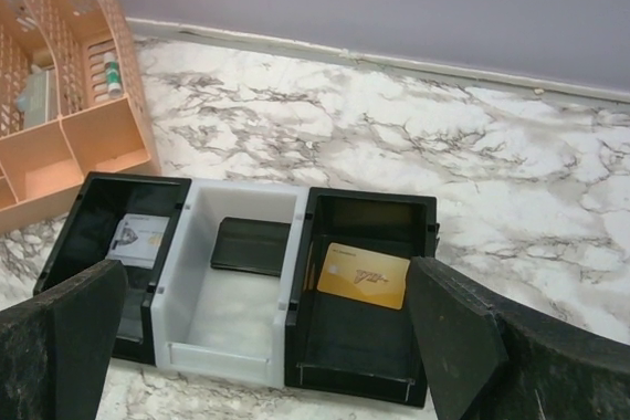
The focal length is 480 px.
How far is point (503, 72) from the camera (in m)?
0.62
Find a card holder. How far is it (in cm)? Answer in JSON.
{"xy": [233, 310], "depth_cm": 49.1}
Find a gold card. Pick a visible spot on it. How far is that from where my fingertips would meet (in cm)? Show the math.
Where the fingertips would meet: pixel (266, 266), depth ~ 14.9 cm
Gold card: pixel (360, 274), depth ~ 48.9 cm
Ahead = object depth - fingertip depth = 48.9 - 14.9 = 34.0 cm
Right of the fingertips ~ 8.0 cm
Down from the fingertips ~ 5.0 cm
Distance = sqrt(ahead**2 + right**2 + down**2) = sqrt(34.0**2 + 8.0**2 + 5.0**2) = 35.3 cm
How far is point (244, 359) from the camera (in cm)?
42.2
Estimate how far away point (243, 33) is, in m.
0.72
